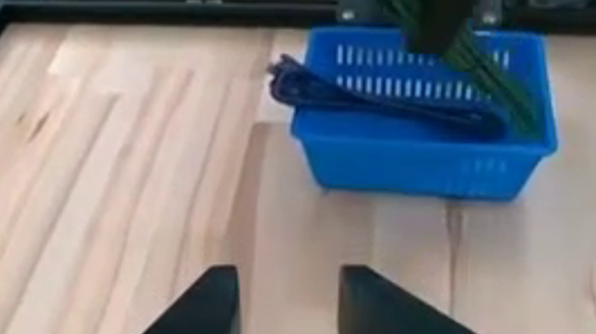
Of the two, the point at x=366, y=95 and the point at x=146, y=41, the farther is the point at x=146, y=41.
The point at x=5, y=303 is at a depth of 0.43 m.
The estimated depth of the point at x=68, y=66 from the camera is 0.60 m.
